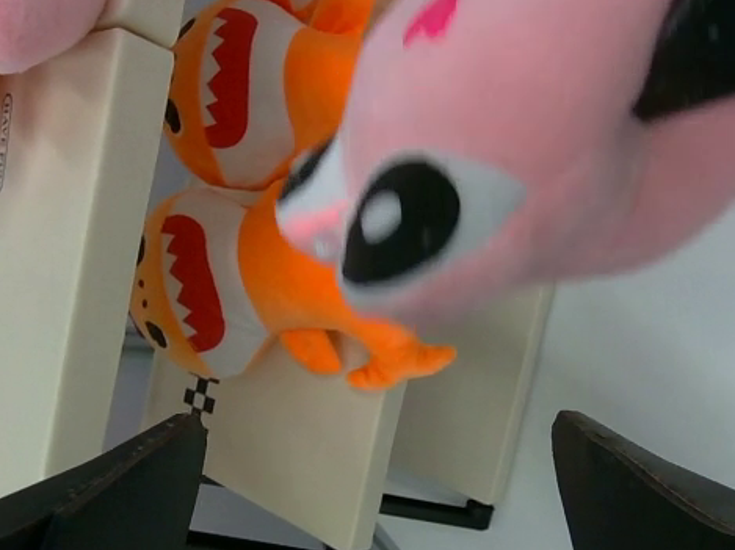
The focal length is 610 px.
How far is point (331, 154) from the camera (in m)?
0.142
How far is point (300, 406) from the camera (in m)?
0.418
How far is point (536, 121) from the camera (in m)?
0.105
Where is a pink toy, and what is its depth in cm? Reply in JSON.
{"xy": [549, 126], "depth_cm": 10.5}
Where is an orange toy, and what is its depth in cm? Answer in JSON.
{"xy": [260, 82], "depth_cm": 34.3}
